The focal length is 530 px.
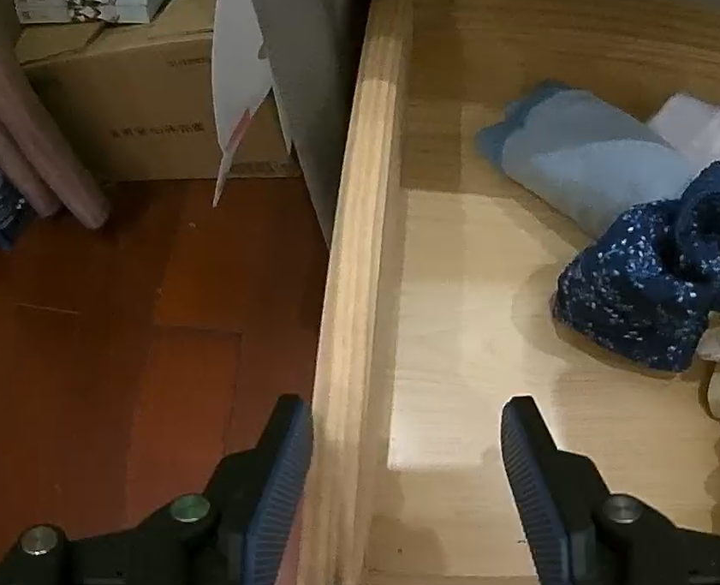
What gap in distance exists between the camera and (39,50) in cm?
44.7

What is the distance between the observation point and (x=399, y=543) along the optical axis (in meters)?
0.19

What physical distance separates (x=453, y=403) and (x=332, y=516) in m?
0.09

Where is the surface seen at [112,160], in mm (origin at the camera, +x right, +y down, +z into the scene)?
(-323, -165, 613)

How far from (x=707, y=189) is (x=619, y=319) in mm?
59

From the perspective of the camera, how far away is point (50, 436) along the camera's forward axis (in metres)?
0.55

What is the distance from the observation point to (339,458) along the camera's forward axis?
0.451ft

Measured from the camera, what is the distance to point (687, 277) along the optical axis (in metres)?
0.16

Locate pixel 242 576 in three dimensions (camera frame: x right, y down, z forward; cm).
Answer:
(-1.8, 4.2, 6.8)

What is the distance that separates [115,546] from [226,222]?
58.0 cm

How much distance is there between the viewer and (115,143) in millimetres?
576

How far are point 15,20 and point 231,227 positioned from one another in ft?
1.23

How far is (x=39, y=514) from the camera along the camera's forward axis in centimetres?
52.1

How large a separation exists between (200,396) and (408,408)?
0.40m

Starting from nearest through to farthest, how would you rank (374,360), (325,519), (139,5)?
(325,519)
(374,360)
(139,5)

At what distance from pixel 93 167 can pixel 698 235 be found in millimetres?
683

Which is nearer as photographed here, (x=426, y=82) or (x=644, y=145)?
(x=644, y=145)

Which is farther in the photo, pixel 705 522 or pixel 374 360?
pixel 705 522

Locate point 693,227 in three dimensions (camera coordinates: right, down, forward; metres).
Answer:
(0.118, -0.022, 0.159)

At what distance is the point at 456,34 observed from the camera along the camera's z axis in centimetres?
27.2

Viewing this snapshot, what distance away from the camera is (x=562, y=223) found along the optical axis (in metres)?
0.23

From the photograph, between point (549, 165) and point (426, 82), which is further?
point (426, 82)

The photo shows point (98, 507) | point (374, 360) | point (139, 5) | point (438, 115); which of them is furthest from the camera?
point (98, 507)
